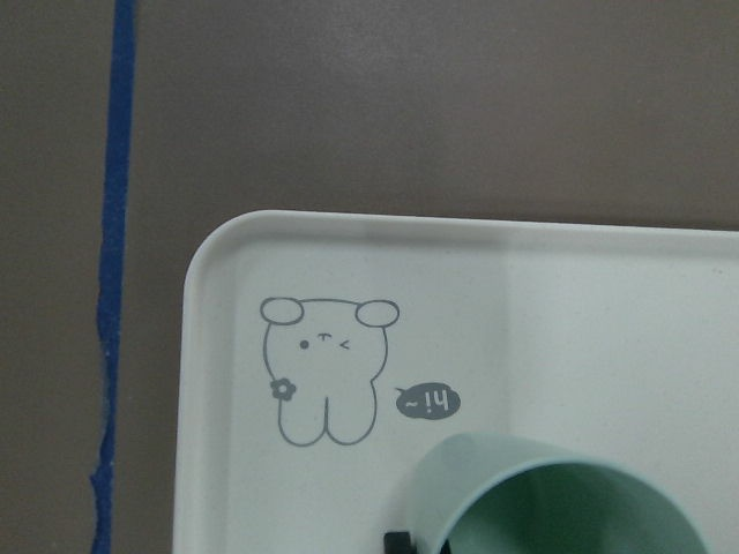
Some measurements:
Distance of the point at column 667, row 177 from the lens, in cm? Answer in JSON.
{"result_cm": 25.5}
Distance of the point at column 148, row 19 from the lens, in cm? Answer in JSON.
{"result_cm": 23.1}
Distance of the point at column 452, row 74 from the lens, in cm? Answer in JSON.
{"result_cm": 24.5}
Distance of the point at column 358, row 208 from the lens, in cm? Answer in JSON.
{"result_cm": 23.8}
Distance of the point at column 285, row 472 from the lens, in cm? Answer in JSON.
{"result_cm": 22.7}
